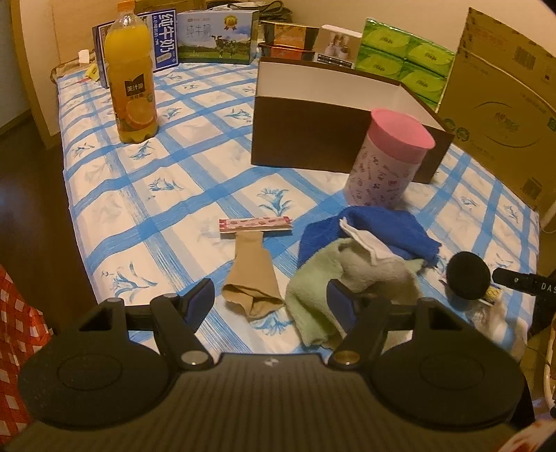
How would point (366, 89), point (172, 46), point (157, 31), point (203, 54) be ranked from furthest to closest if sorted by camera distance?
point (203, 54) > point (172, 46) > point (157, 31) > point (366, 89)

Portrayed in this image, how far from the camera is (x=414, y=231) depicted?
28.6 cm

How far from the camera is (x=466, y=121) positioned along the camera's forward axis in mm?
506

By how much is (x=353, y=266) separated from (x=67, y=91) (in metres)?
1.05

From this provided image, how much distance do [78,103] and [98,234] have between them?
1.879 feet

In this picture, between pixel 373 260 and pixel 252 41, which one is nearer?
pixel 373 260

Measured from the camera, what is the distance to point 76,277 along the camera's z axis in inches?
30.57

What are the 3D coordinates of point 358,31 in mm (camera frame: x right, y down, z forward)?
(458, -982, 1032)

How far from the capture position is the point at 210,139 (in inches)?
17.49

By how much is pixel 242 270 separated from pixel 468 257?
1.012 feet

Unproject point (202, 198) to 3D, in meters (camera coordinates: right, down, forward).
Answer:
(-0.094, -0.030, 0.348)

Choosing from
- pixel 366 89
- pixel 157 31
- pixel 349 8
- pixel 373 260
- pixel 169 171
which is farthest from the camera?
pixel 349 8

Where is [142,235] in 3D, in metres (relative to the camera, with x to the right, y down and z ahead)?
(-0.160, 0.020, 0.296)

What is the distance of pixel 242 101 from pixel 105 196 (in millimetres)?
381

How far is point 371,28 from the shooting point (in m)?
0.52

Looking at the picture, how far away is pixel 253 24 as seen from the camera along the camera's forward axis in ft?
2.26

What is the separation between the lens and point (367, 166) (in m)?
0.32

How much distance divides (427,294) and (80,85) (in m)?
1.14

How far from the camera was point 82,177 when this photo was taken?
35.6 centimetres

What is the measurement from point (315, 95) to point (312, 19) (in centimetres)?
110.0

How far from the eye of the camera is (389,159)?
11.25 inches

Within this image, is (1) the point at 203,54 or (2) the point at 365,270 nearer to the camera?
(2) the point at 365,270

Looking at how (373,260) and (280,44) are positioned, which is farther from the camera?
(280,44)
